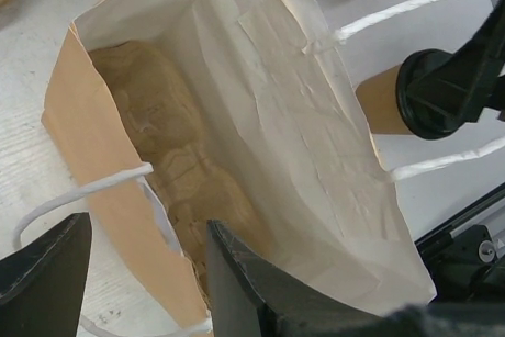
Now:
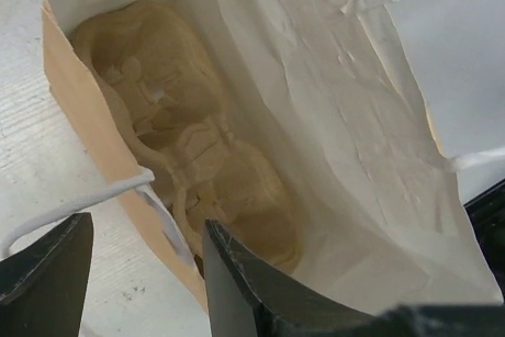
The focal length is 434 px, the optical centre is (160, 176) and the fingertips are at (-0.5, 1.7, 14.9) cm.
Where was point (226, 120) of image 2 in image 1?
[204, 148]
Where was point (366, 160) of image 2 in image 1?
[323, 179]
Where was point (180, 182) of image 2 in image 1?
[163, 198]
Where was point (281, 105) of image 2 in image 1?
[252, 134]
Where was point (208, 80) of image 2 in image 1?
[188, 113]
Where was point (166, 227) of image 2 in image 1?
[162, 224]
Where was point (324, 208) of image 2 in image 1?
[289, 227]
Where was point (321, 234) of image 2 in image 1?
[285, 255]
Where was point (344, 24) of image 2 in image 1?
[304, 63]
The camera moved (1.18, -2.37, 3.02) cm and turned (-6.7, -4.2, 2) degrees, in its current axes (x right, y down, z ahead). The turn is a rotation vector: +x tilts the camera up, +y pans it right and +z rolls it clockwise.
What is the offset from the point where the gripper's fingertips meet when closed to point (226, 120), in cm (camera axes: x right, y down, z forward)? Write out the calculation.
Match in image 1: (204, 148)
Lens distortion: small
Without the rotation = (204, 148) rotated by (6.7, 4.2, -2) degrees = (235, 94)
Disparity in y = 94 - 120 = -26 px
Pixels from centre = 94 - 176 = -82 px
Depth = (focal length · move down - pixels from centre · move ahead) / disparity = (434 · (-2.37) - (-82) · 3.02) / (-26) = (-1028.58 - (-247.64)) / (-26) = -780.94 / (-26) = 30.0 cm
Right of the camera = (x - centre x) · depth / focal length = (226 - 160) · 30.0 / 434 = 4.6 cm
Down from the camera = (y - centre y) · depth / focal length = (120 - 176) · 30.0 / 434 = -3.9 cm
From the fingertips = (right, down, depth) - fingertips = (4.6, -3.9, 30.0) - (-0.5, 1.7, 14.9) = (5.1, -5.6, 15.1) cm
Between the fingers? no
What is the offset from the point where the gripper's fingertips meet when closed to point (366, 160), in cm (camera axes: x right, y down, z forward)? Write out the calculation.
Match in image 1: (323, 179)
Lens distortion: small
Without the rotation = (323, 179) rotated by (6.7, 4.2, -2) degrees = (361, 121)
Disparity in y = 121 - 160 = -39 px
Pixels from centre = 121 - 176 = -55 px
Depth = (focal length · move down - pixels from centre · move ahead) / disparity = (434 · (-2.37) - (-55) · 3.02) / (-39) = (-1028.58 - (-166.1)) / (-39) = -862.48 / (-39) = 22.1 cm
Right of the camera = (x - centre x) · depth / focal length = (366 - 160) · 22.1 / 434 = 10.5 cm
Down from the camera = (y - centre y) · depth / focal length = (160 - 176) · 22.1 / 434 = -0.8 cm
From the fingertips = (right, down, depth) - fingertips = (10.5, -0.8, 22.1) - (-0.5, 1.7, 14.9) = (11.0, -2.5, 7.2) cm
Between the fingers? no
